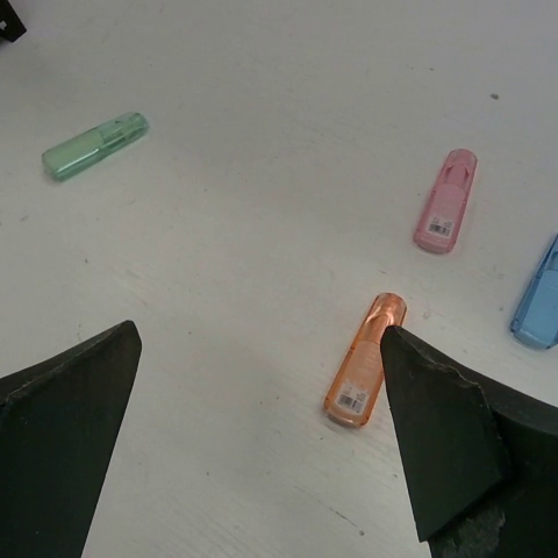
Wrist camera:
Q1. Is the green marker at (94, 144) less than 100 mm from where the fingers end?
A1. No.

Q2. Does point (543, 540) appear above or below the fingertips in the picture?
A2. Below.

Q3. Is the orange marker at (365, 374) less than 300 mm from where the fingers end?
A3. Yes.

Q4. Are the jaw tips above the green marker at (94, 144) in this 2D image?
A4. No.

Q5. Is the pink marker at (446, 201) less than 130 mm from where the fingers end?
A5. No.

